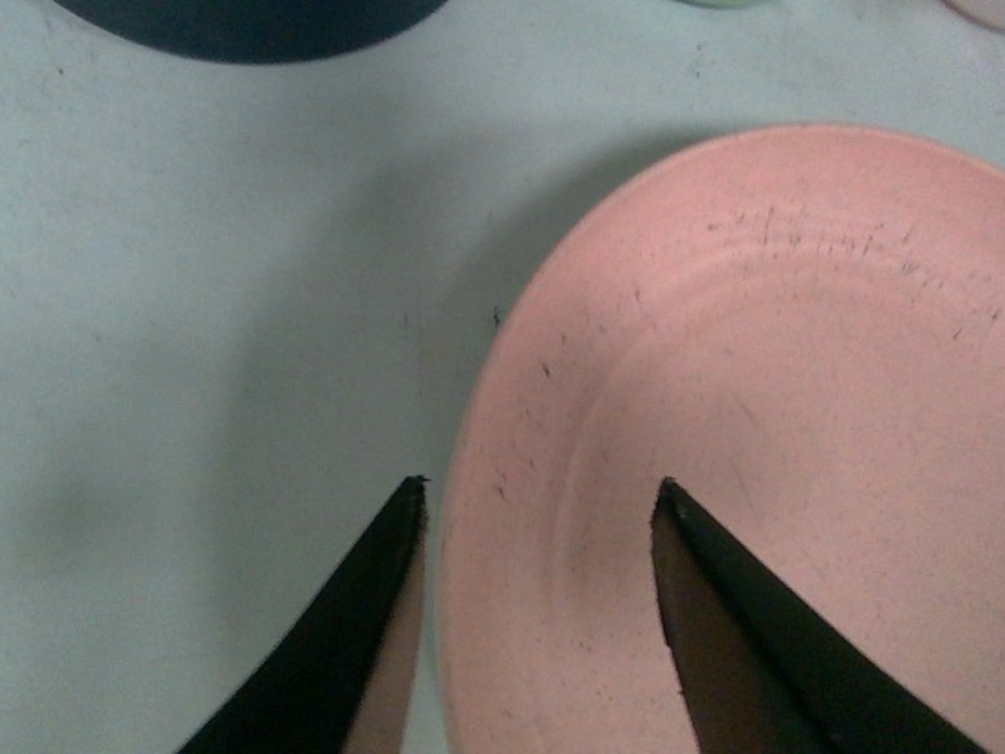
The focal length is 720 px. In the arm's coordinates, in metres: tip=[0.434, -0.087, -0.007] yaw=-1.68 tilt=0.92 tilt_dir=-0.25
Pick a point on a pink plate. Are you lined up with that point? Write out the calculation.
Pink plate: pixel (788, 324)
Spot straight below the gripper: (456, 525)
Error right in the picture ~ 0.096 m
Error up in the picture ~ 0.060 m
Picture right, in the arm's axes = (cos(yaw), sin(yaw)) = (cos(-1.68), sin(-1.68)) = (-0.109, -0.994)
Picture up, in the arm's axes = (-sin(yaw), cos(yaw)) = (0.994, -0.109)
Move = error right * picture right + error up * picture up = 0.096 * (-0.109, -0.994) + 0.060 * (0.994, -0.109) = (0.049, -0.102) m
New position = tip + move = (0.434, -0.087) + (0.049, -0.102) = (0.483, -0.189) m
Length of the move = sqrt(0.049**2 + (-0.102)**2) = 0.113 m
Lined up (within 0.02 m)? 0.113 >= 0.02, so no
